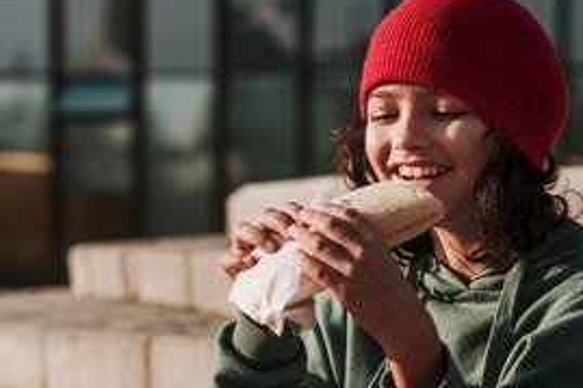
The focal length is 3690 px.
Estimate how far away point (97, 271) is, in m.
15.029
